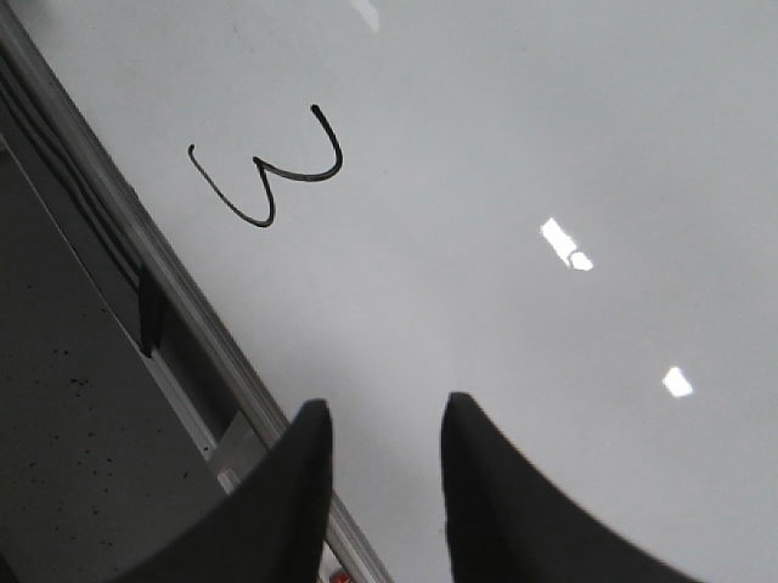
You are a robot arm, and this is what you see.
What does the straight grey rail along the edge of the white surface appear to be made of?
Metal, possibly aluminium.
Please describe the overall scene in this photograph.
A glossy white surface fills most of the view, with a black wavy mark near the upper left and several bright reflections of light. A grey rail runs diagonally along its edge, with a dark grey area beyond it. Two dark, blurred gripper fingers extend into the view from the bottom.
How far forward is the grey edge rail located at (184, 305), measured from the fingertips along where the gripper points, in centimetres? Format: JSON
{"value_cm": 22.8}
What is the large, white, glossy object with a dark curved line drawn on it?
A whiteboard.
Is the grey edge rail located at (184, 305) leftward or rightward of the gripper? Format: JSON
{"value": "left"}
